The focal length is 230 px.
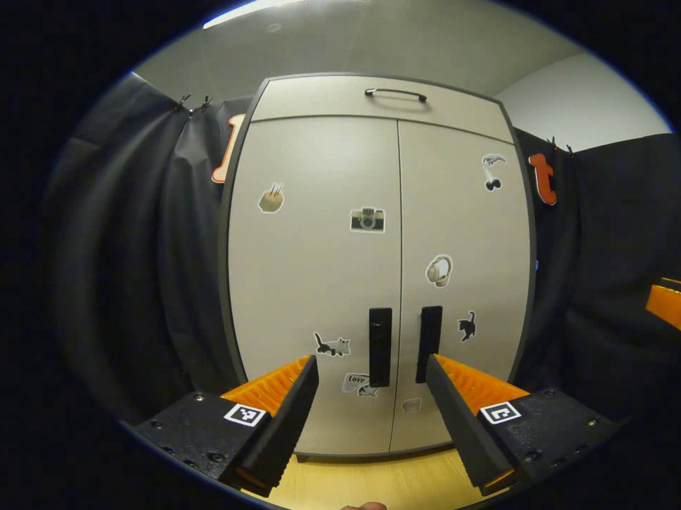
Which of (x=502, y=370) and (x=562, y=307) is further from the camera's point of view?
(x=562, y=307)

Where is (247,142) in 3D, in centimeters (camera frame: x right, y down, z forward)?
(-15.4, -20.2, 29.9)

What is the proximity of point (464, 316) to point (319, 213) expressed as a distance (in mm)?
275

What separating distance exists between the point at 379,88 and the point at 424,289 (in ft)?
1.291

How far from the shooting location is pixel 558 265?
528 mm

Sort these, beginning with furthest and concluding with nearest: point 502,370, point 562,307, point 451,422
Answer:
point 562,307 → point 502,370 → point 451,422

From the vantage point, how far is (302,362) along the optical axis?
0.132 metres

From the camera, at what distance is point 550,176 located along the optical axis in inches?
21.75

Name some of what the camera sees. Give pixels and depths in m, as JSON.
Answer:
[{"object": "pale shoe cabinet", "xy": [315, 283], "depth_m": 0.301}, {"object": "metal handle", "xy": [396, 91], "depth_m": 0.294}]

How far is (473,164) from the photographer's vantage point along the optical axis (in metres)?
0.299

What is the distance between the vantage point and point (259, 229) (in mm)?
301

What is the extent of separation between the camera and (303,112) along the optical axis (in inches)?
11.80

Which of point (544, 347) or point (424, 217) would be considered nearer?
point (424, 217)

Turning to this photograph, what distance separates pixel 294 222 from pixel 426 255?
0.189m

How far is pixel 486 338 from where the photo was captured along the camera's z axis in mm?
297

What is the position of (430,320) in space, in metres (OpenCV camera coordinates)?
(0.118, 0.099, 0.271)

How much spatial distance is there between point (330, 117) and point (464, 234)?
29.8cm

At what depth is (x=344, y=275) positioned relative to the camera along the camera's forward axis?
30.0 cm
